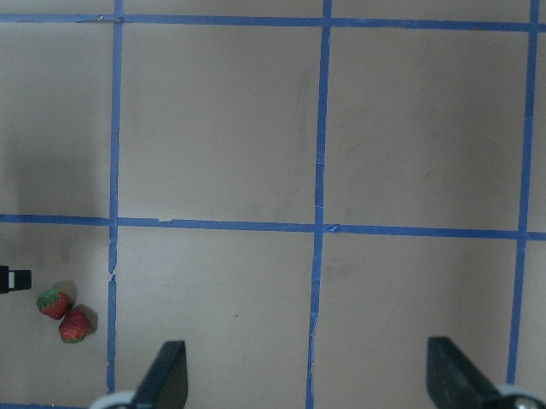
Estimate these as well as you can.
Distance of the small red strawberry located at (52,302) from the lens?
Answer: Somewhere near 46.4 cm.
Give the horizontal offset in the image from the fingertips to the small red strawberry located at (52,302).
Answer: 27.6 cm to the left or so.
